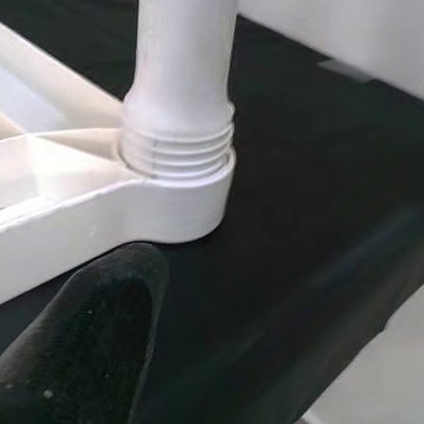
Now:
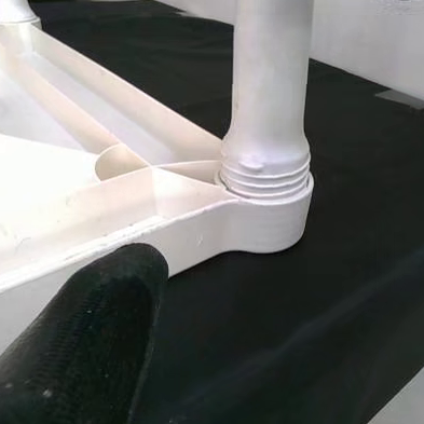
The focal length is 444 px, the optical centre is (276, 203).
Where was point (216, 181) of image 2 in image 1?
[114, 156]
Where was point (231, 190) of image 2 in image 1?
[133, 168]
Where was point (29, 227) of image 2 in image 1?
out of view
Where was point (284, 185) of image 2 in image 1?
[200, 162]
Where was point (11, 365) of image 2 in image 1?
on the gripper
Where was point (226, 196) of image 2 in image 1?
[126, 176]
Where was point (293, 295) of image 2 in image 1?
[210, 297]
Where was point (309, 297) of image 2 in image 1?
[228, 299]
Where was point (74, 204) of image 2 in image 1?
out of view
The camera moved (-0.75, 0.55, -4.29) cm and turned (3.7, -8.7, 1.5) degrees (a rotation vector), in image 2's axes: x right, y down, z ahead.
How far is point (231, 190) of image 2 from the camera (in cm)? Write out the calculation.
In image 1: (133, 168)
Lens distortion: small
With the camera's turn undone = (133, 168) rotated by (-3.7, 8.7, -1.5) degrees = (204, 200)
Parallax in x = 204 - 231 = -27 px
Pixels from centre = 204 - 276 = -72 px
Depth = (focal length · move right - pixels from centre · move ahead) / parallax = (444 · (-0.75) - (-72) · (-4.29)) / (-27) = (-333 - 308.88) / (-27) = -641.88 / (-27) = 23.8 cm
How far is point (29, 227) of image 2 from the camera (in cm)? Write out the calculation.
In image 1: out of view, so can't triangulate
Depth by eye ≈ 20.1 cm
